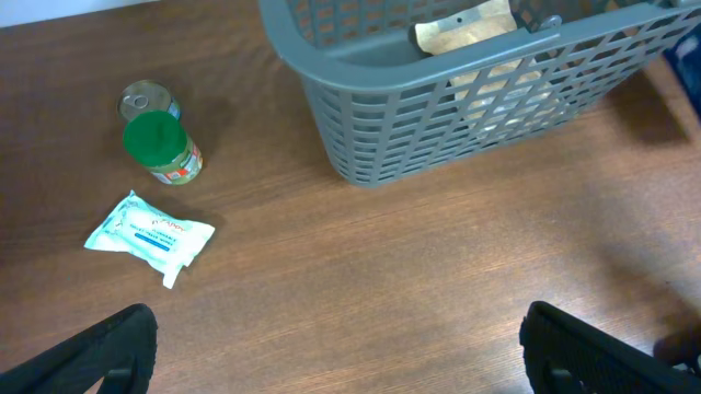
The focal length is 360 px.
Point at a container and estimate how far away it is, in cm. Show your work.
Location: (159, 143)
Edge pixels: (145, 166), (183, 129)
Size in the image = √((183 − 145)² + (166 − 129)²) = 53 px
Actual size ≈ 6.1 cm
Depth = focal length × actual size / size in the image = 360 × 6.1 / 53 = 41.4 cm
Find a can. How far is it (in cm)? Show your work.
Location: (145, 97)
Edge pixels: (118, 101), (174, 98)
Size in the image = √((174 − 118)² + (101 − 98)²) = 56 px
Actual size ≈ 7.6 cm
Depth = focal length × actual size / size in the image = 360 × 7.6 / 56 = 48.9 cm
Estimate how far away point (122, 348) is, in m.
0.080
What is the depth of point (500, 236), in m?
0.461
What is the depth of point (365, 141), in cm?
34.4
